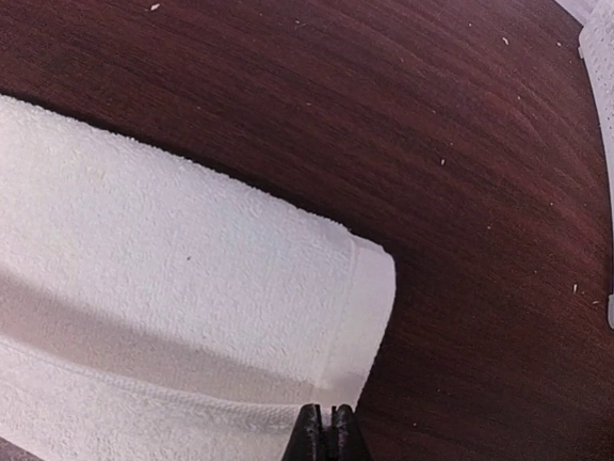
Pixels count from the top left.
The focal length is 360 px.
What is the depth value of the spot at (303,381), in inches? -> 4.4 inches.
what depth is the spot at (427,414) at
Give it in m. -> 0.125 metres.
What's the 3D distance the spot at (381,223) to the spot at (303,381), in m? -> 0.067 metres.
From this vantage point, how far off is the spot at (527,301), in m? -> 0.150 metres.
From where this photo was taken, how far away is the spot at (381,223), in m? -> 0.141 metres.
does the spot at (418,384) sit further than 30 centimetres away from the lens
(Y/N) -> N.
